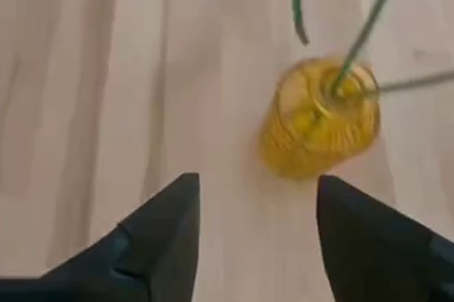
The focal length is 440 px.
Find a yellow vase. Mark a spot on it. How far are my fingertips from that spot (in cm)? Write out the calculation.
Where the fingertips would meet: at (263, 188), depth ≈ 10.9 cm
Yellow vase: at (321, 126), depth ≈ 26.7 cm
Forward = object depth − fingertip depth = 26.7 − 10.9 = 15.8 cm
Right of the fingertips ≈ 5.1 cm
Down from the fingertips ≈ -1.1 cm
Distance = √(forward² + right² + down²) = √(15.8² + 5.1² + (-1.1)²) = 16.6 cm
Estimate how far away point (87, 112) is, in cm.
33.8
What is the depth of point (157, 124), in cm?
34.4
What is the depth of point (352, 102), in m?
0.266
